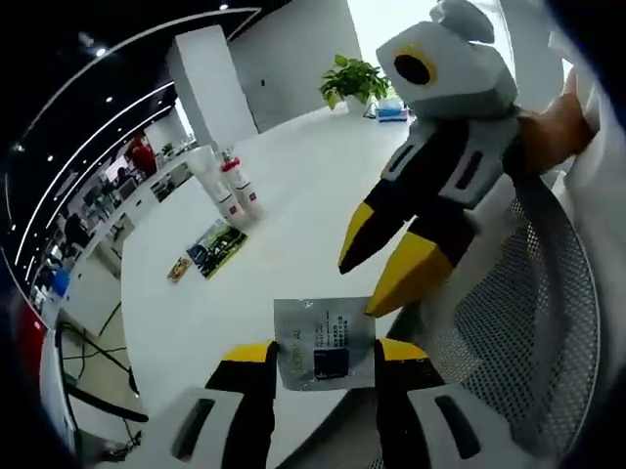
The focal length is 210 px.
Query: What's the camera depth reading for the flat grey sachet at (323, 344)? I need it in mm.
Result: 102 millimeters
Query: How far is the leaflet at (215, 246) away from the flat grey sachet at (323, 344)? I need it in mm.
Result: 360 millimeters
Query: How far into the scene is the leaflet at (215, 246), counting from the camera? I need it in mm.
Result: 383 millimeters
Query: Compare the depth of the point at (191, 144) and the point at (298, 167); which is closer to the camera?
Result: the point at (298, 167)
Query: Range to the point at (368, 80)? I need it in mm.
Result: 788 millimeters
Query: From this vantage point, how far off is the point at (169, 215)? I need it in mm.
Result: 621 millimeters
Query: What's the distance to the point at (408, 80) from the camera position? I need it in mm.
Result: 85 millimeters
